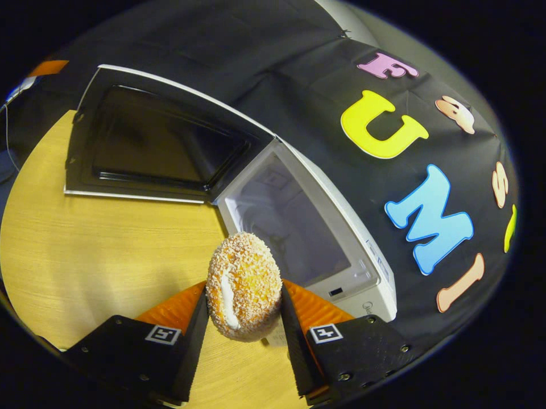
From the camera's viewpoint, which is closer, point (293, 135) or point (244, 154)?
point (244, 154)

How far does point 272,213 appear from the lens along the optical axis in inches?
17.25

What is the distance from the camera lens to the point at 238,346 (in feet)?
0.731

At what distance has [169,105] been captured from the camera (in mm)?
170

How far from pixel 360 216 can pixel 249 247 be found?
2.020 feet

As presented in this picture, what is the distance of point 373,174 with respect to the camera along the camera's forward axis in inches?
24.28

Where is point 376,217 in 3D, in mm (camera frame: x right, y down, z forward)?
(385, 50, 599)

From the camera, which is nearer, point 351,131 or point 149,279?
point 149,279

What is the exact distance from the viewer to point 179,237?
1.008 feet

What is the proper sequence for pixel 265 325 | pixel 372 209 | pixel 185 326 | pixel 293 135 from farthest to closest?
pixel 293 135 → pixel 372 209 → pixel 265 325 → pixel 185 326

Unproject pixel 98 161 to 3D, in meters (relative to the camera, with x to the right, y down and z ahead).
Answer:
(-0.239, -0.074, 0.160)

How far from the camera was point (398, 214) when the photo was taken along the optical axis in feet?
1.812

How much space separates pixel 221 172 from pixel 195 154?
0.290 feet

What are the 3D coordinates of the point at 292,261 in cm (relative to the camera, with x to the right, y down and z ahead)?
(4.2, 13.0, 35.7)

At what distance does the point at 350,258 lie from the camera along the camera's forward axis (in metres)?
0.229

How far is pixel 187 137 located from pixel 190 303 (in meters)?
0.251

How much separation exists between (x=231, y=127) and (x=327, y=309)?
291 mm

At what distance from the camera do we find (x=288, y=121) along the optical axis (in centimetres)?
74.5

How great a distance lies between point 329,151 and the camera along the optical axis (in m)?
0.700

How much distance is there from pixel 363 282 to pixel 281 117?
79.0cm

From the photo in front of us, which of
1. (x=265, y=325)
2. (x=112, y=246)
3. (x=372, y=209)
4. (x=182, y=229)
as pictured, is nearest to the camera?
(x=265, y=325)

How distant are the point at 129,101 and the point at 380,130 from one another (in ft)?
2.608

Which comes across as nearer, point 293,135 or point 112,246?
point 112,246
